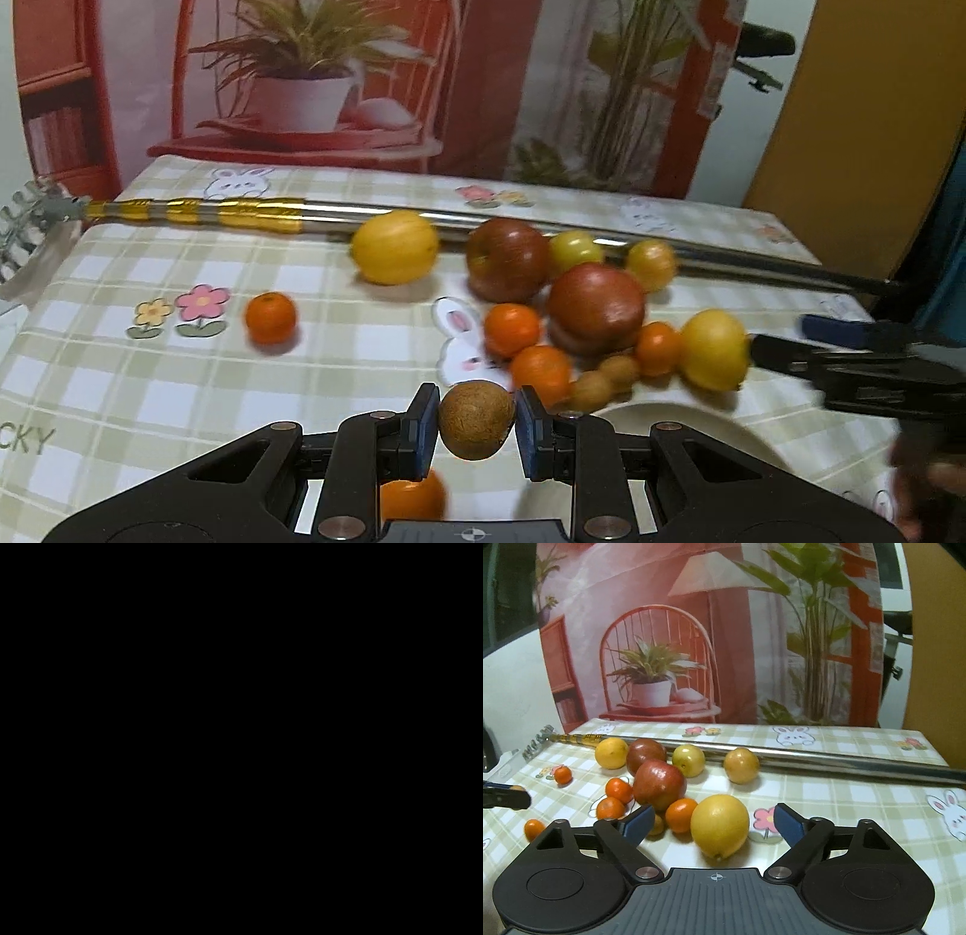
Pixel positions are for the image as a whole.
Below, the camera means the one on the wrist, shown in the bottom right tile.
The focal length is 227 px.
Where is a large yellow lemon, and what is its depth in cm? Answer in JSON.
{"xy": [720, 826], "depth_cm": 18.4}
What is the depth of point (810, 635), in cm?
50.3
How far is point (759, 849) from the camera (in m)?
0.208
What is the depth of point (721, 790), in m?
0.294
